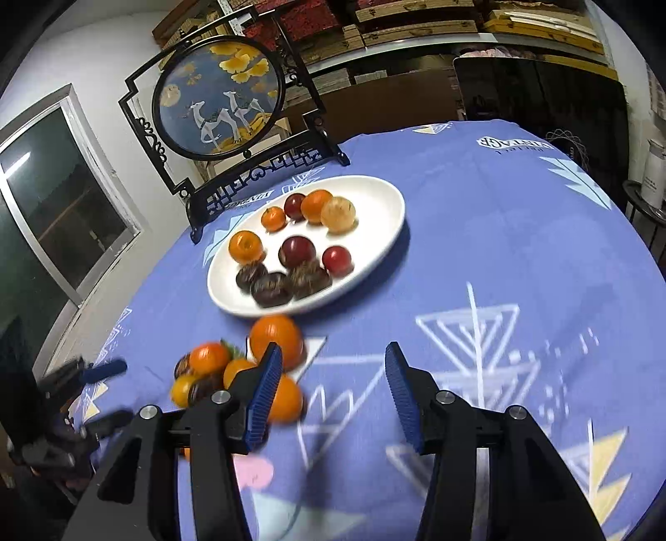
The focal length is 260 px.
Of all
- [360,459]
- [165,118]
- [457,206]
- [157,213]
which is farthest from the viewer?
[157,213]

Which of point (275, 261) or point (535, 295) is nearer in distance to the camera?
point (535, 295)

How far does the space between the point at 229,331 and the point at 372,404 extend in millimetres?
181

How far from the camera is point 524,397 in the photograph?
0.119 meters

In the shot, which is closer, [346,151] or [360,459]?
[360,459]

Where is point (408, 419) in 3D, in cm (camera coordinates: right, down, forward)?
(2.6, 4.8, 7.9)

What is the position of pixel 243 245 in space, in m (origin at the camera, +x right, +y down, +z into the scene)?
(-0.120, -0.050, 0.320)

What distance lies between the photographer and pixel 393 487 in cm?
11.5

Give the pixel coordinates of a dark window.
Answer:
(54, 199)

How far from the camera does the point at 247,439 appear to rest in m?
0.062

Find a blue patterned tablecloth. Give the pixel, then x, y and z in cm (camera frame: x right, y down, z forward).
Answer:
(478, 232), at (15.1, -5.4, 23.7)

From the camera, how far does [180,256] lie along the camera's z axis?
502 millimetres

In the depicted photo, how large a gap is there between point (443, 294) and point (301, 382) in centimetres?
14.0

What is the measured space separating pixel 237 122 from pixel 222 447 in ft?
1.951

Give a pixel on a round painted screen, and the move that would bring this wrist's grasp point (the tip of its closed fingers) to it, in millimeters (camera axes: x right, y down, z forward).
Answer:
(219, 97), offset (-253, -440, 276)

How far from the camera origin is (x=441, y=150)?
40.7 cm

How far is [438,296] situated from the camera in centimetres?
20.5

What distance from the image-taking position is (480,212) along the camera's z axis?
0.840 ft

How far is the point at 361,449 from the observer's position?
0.142 meters

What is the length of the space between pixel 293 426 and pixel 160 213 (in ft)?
5.020
